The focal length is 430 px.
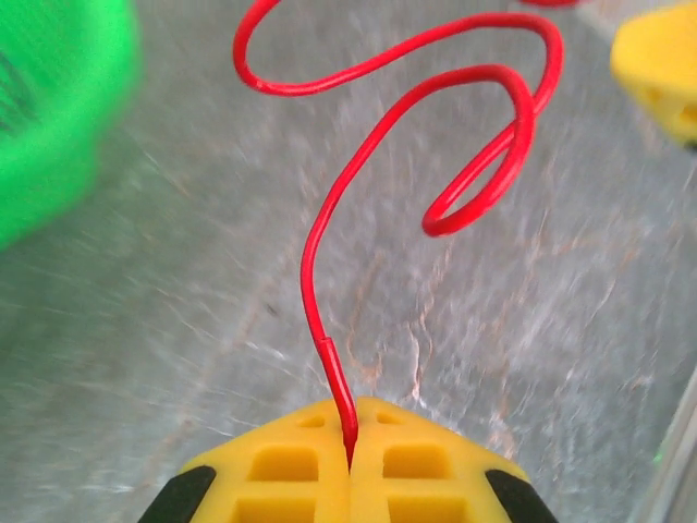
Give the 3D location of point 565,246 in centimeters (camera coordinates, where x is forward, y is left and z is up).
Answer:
(28.4, -14.8, 1.0)

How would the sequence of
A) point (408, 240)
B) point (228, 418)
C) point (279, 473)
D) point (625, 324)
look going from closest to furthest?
point (279, 473) < point (228, 418) < point (408, 240) < point (625, 324)

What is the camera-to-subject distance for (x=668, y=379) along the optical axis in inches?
10.81

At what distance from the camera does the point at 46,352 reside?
0.642ft

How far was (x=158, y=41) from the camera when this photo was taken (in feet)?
0.83

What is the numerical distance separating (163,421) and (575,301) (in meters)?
0.25

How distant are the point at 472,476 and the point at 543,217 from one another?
0.854ft

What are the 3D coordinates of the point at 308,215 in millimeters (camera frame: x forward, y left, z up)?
(247, 20, 27)

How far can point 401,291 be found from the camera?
24.7 cm

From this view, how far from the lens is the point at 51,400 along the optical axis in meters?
0.19

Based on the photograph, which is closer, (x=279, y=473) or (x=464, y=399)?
(x=279, y=473)

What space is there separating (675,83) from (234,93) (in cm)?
21.7

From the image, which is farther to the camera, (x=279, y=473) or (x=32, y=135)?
(x=32, y=135)

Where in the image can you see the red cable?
(305, 262)

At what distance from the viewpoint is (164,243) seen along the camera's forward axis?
8.74 inches

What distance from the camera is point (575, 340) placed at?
0.27 metres

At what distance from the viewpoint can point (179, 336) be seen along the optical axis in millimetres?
211

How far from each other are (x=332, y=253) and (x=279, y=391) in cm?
8.0
